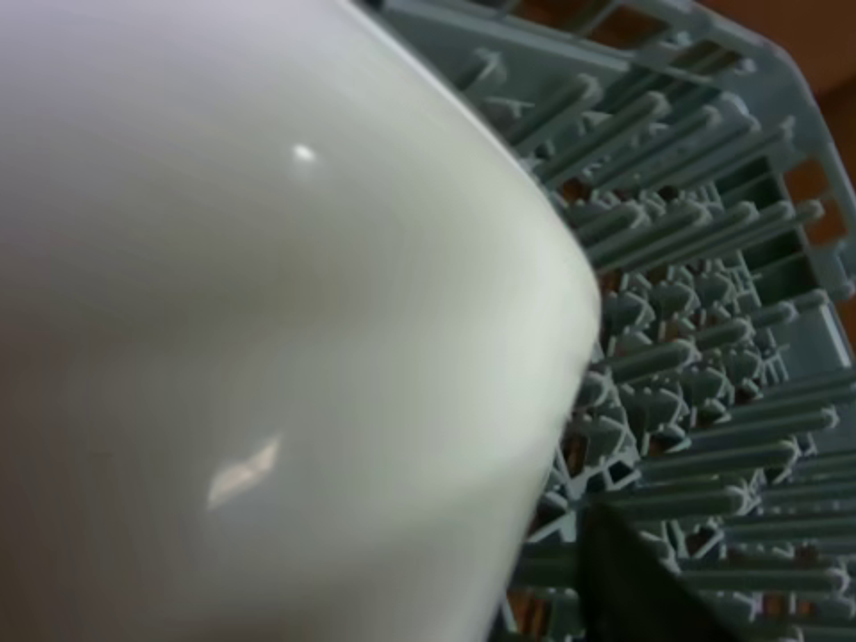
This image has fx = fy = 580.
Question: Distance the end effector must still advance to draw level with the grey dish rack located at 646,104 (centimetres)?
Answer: Close to 28.4cm.

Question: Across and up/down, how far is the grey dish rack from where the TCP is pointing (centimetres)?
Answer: 8.2cm to the right and 4.5cm up in the gripper's frame.

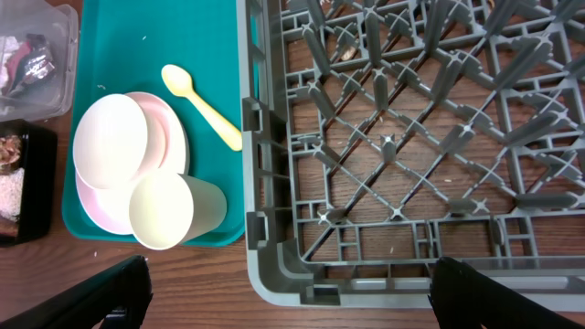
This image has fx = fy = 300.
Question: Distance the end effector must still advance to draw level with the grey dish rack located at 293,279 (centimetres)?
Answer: Close to 11.7cm.

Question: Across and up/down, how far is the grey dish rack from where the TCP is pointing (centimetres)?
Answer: 0.3cm to the right and 12.4cm down in the gripper's frame.

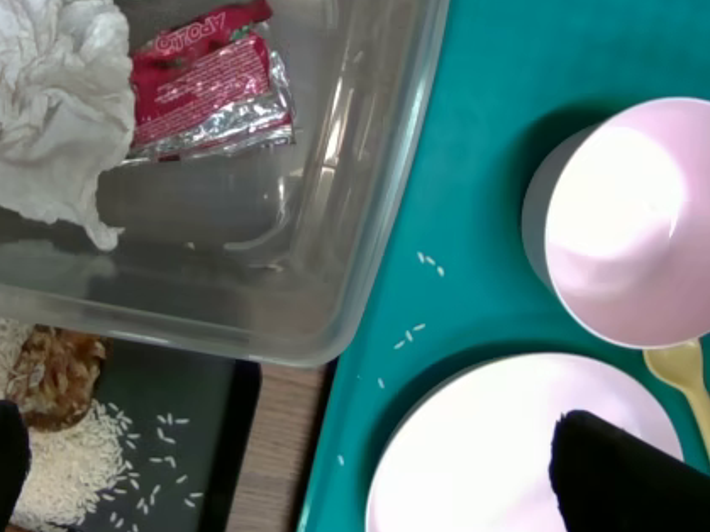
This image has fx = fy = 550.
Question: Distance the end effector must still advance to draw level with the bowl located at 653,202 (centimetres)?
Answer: Close to 21.2cm.

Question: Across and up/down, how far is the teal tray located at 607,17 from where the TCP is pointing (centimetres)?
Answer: 16.8cm to the right and 5.0cm up in the gripper's frame.

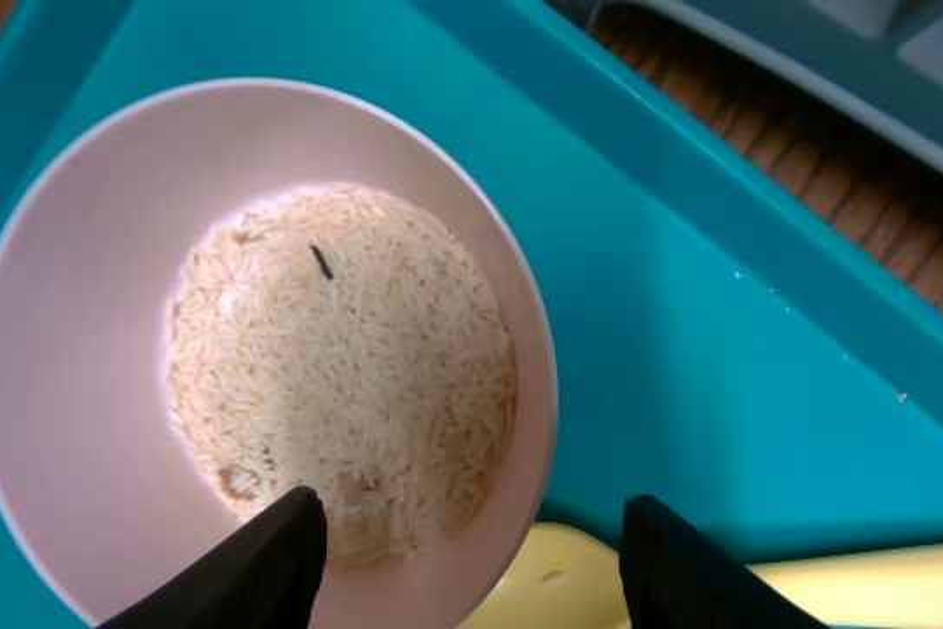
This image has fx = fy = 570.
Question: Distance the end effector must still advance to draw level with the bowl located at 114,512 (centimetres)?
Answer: Close to 3.5cm.

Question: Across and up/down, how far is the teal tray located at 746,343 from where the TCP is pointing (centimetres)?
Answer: 7.0cm to the right and 0.3cm up in the gripper's frame.

